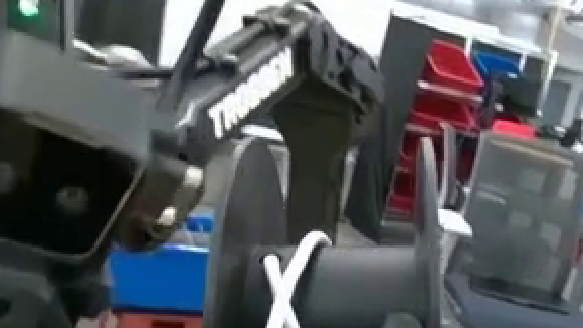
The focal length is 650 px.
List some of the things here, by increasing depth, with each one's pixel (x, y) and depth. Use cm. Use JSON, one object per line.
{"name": "red plastic bin", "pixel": [431, 109], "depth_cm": 479.7}
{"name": "red plastic bin", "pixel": [451, 65], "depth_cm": 497.0}
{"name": "blue plastic bin", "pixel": [489, 65], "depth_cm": 529.4}

